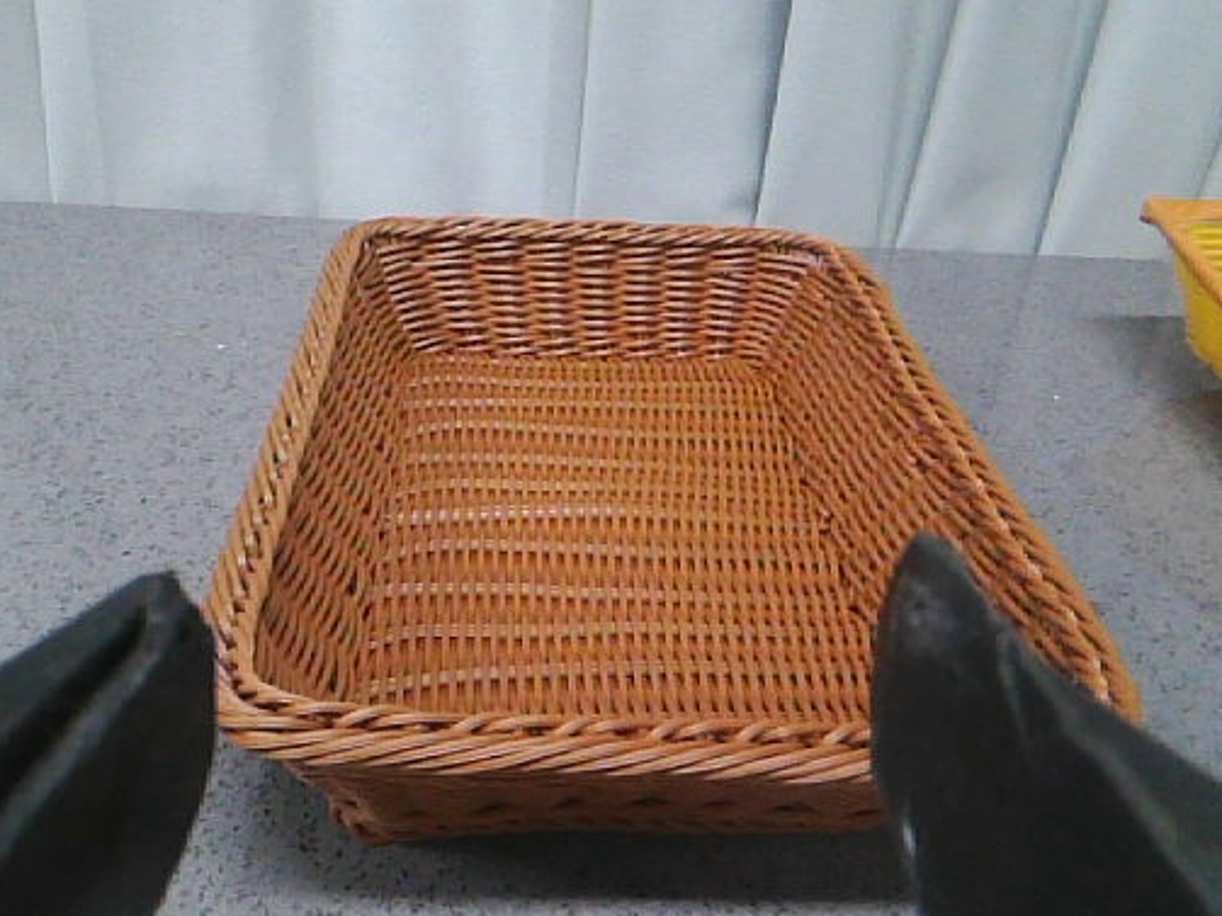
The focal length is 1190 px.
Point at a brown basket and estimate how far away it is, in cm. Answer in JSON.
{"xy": [586, 494], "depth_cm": 47.1}
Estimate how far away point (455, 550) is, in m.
0.43
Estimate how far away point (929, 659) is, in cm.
9.9
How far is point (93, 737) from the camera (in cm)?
8.4
